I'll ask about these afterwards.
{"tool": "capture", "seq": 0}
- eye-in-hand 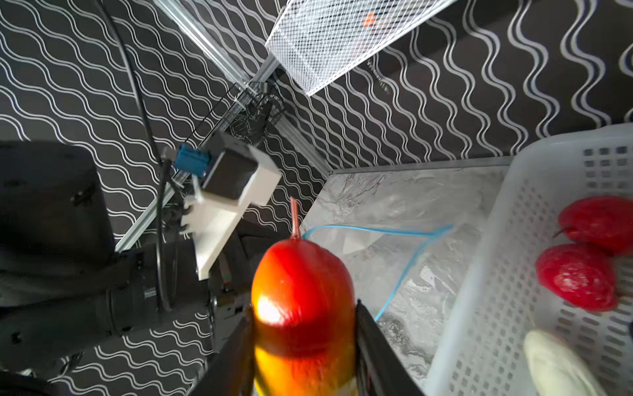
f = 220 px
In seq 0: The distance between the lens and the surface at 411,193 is 19.8 inches.
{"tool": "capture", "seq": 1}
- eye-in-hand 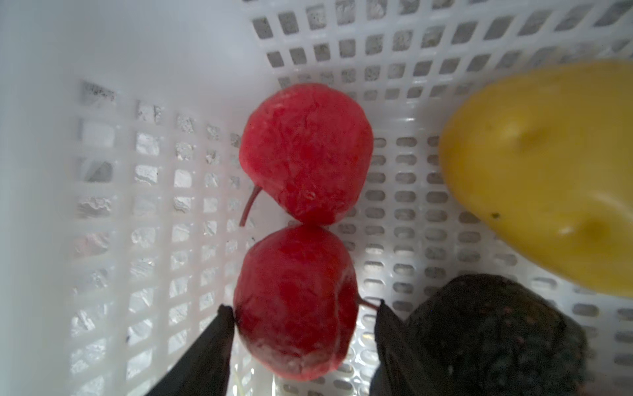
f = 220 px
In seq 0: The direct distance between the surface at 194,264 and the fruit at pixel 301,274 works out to 4.7 inches.
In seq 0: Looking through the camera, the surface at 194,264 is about 6.5 inches away.
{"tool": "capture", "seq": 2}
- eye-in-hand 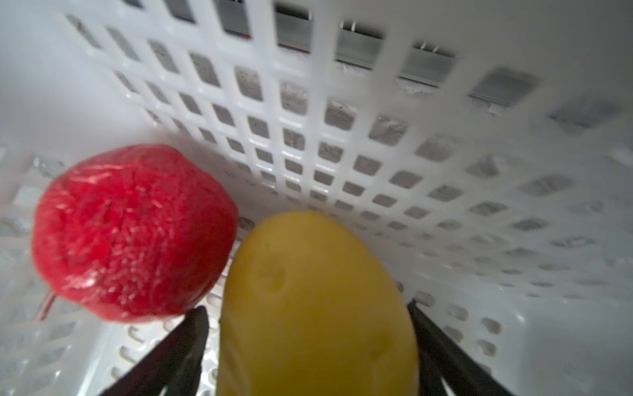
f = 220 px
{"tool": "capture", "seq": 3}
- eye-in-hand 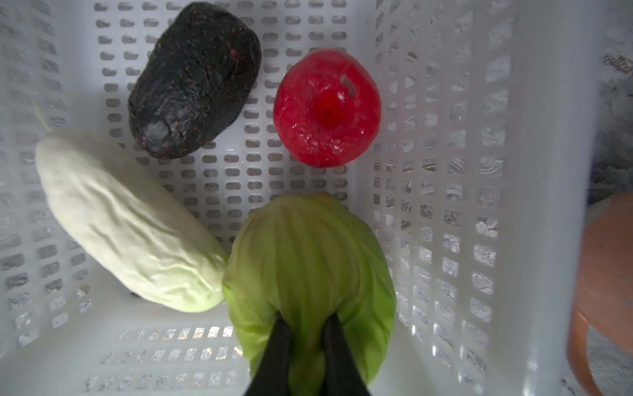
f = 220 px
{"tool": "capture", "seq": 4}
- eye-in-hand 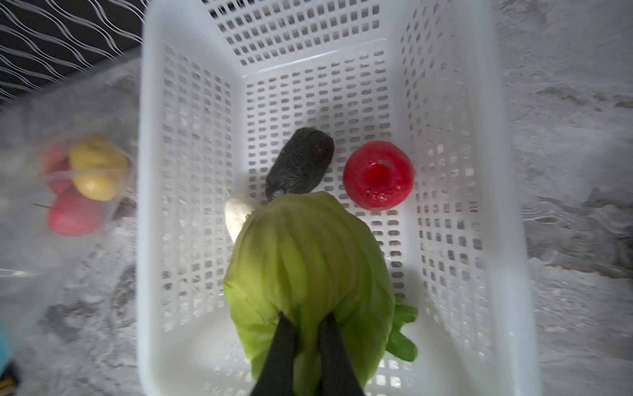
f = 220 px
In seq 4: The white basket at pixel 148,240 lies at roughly 7.4 inches from the camera.
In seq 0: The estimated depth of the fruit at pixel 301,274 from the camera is 3.2 inches.
